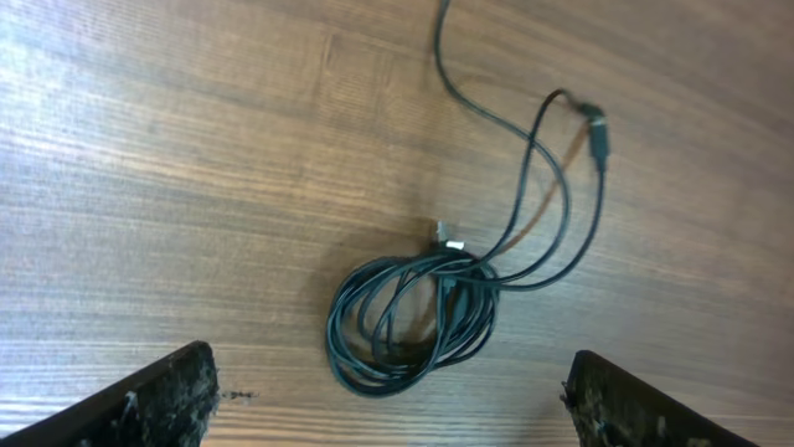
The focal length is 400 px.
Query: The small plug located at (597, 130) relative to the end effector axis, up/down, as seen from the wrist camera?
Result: 0.007 m up
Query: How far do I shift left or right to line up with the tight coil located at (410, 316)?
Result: 0.008 m right
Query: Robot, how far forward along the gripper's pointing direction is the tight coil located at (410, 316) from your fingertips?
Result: 0.140 m
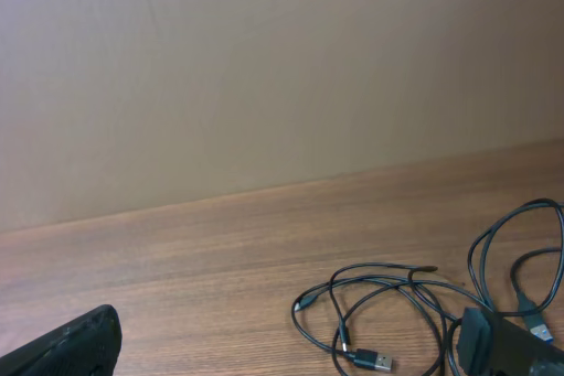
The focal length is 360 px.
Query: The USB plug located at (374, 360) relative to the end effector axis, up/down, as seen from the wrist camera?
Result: 0.168 m down
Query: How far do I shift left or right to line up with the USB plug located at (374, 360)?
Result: 0.062 m right
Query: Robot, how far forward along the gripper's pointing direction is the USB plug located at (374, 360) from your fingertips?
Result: 0.132 m
